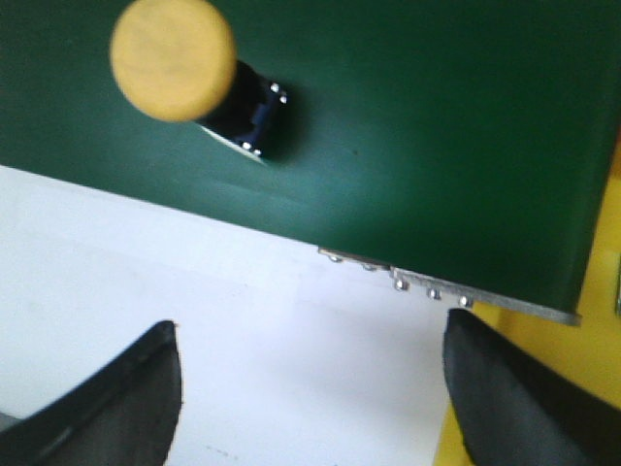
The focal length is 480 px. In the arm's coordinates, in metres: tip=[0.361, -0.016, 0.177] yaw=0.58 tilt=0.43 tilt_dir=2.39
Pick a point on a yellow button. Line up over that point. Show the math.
Yellow button: pixel (173, 57)
Spot straight below the gripper: (348, 292)
Error right in the image ≈ -0.041 m
Error up in the image ≈ 0.082 m
Image right, in the arm's axes = (cos(yaw), sin(yaw)) = (cos(0.58), sin(0.58)) = (0.836, 0.548)
Image up, in the arm's axes = (-sin(yaw), cos(yaw)) = (-0.548, 0.836)
Move = error right × image right + error up × image up = -0.041 × (0.836, 0.548) + 0.082 × (-0.548, 0.836) = (-0.079, 0.046) m
New position = tip + move = (0.361, -0.016) + (-0.079, 0.046) = (0.282, 0.030) m
Distance to move = √((-0.079)² + 0.046²) = 0.091 m
Already lined up (within 0.02 m)? 0.091 ≥ 0.02, so no
